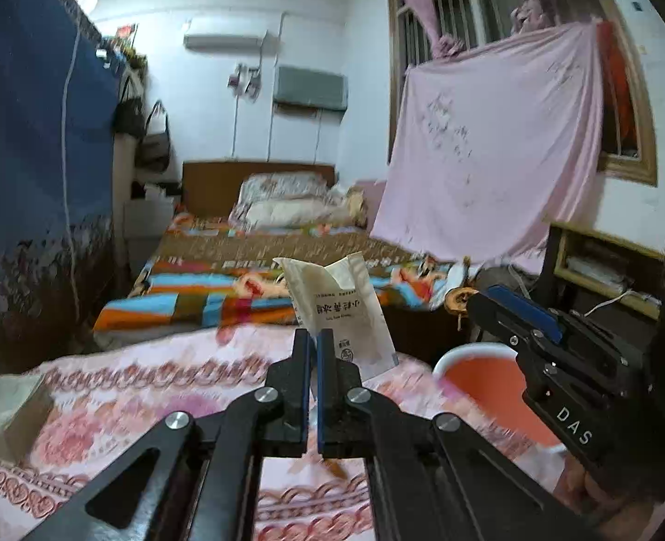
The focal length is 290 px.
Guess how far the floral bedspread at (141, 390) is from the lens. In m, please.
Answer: 0.22 m
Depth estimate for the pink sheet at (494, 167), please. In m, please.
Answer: 1.14 m
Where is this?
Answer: It is a bedroom, with a patterned floral cloth spread out in the foreground.
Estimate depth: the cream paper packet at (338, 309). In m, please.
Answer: 0.14 m
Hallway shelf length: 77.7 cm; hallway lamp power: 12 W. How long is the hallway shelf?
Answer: 77.7 cm
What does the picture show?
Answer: It shows a black two-fingered gripper with a pale printed packet at its tips, in a lived-in bedroom.
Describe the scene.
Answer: A black gripper holds a pale paper packet above a pink and white floral cloth. Behind it is a bedroom with a bed covered in a colourful spread, a pink sheet hanging over a window and an air conditioner high on the wall. Another black device marked DAS and an orange-red tub with a pale rim are on the right.
